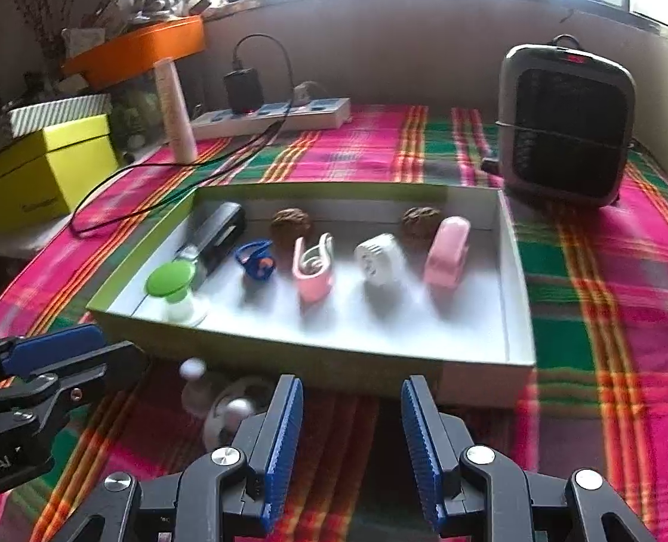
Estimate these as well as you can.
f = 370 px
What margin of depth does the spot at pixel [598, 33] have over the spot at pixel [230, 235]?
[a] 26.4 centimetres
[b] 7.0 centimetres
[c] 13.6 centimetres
[c] 13.6 centimetres
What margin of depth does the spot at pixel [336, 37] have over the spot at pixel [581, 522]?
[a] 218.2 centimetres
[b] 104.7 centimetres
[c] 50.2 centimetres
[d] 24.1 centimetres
[c] 50.2 centimetres
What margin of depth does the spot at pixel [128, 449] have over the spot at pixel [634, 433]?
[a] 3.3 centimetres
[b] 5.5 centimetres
[a] 3.3 centimetres
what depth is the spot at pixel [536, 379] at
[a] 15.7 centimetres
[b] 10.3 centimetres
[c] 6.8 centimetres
[a] 15.7 centimetres
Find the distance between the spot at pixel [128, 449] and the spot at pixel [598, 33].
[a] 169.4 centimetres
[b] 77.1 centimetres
[b] 77.1 centimetres
